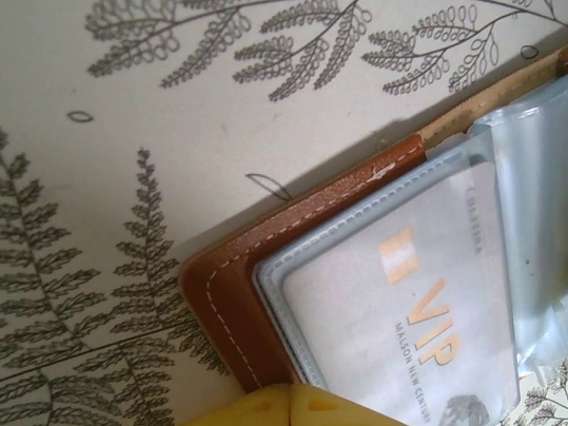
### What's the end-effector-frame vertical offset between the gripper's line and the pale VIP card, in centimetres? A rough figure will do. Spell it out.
up two centimetres

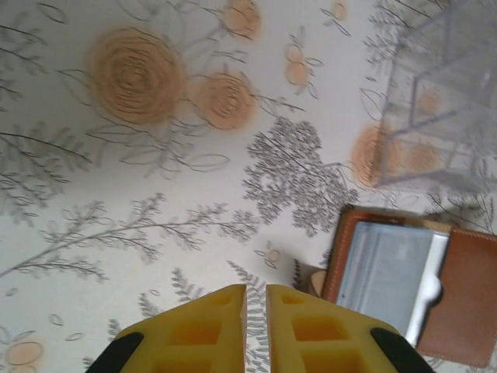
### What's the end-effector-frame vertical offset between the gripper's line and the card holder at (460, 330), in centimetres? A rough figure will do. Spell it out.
down thirteen centimetres

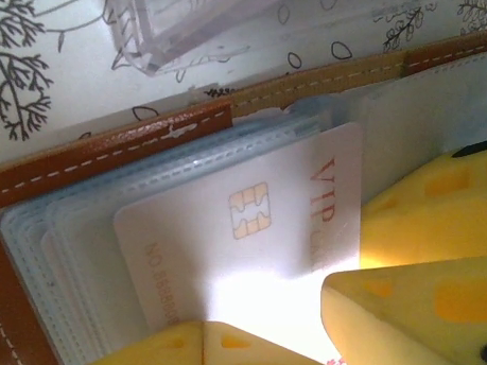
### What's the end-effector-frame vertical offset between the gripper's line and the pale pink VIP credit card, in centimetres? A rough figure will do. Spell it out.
up two centimetres

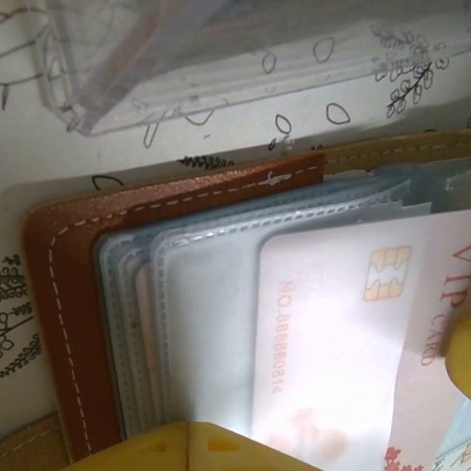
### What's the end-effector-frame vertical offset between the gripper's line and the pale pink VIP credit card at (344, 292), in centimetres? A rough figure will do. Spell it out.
up three centimetres

